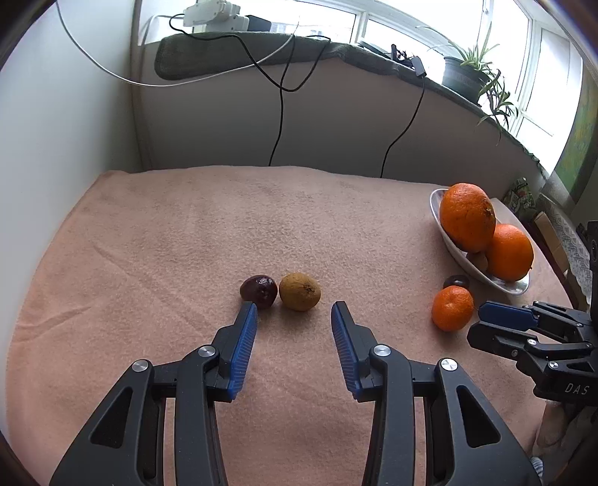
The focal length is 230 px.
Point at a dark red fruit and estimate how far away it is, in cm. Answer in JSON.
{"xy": [259, 292], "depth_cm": 14.2}
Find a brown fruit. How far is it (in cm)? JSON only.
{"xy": [300, 292], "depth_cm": 14.3}
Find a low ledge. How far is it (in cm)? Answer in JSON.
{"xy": [336, 112], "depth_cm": 35.5}
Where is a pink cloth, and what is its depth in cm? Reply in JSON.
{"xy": [187, 243], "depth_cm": 17.6}
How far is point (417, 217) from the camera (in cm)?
25.9
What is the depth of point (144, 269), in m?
0.151
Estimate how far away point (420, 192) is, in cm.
31.3
